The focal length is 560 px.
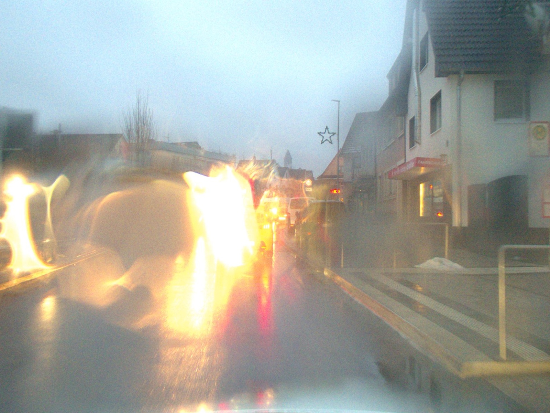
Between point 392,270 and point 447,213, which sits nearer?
point 392,270

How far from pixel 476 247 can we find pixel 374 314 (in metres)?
10.9

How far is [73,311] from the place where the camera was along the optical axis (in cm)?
815

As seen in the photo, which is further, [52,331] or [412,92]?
[412,92]

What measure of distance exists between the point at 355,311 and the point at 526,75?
43.6 feet

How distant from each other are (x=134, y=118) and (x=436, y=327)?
29792 millimetres

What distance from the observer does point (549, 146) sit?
12697mm

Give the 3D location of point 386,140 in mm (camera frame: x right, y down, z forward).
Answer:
(6996, -3908, 34816)

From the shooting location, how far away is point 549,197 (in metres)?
12.9

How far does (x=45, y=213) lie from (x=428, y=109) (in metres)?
14.8

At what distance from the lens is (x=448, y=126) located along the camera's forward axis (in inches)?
733

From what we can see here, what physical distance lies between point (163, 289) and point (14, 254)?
447 centimetres

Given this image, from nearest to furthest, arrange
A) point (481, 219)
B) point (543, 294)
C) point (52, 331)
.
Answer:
point (52, 331)
point (543, 294)
point (481, 219)

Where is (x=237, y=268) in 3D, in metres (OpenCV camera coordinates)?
(-1.09, 1.72, 16.23)

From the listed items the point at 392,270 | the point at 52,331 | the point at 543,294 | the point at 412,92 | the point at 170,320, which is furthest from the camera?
the point at 412,92

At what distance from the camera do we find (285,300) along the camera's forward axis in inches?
360

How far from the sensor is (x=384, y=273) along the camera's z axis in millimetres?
11496

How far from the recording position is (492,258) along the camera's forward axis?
14907 millimetres

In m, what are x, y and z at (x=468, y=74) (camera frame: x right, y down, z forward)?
(6.36, -4.13, 18.27)

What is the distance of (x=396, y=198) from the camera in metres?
30.6

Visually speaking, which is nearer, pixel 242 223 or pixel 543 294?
pixel 543 294

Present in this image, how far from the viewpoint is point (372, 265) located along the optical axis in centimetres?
1444

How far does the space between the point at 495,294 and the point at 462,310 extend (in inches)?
76.1
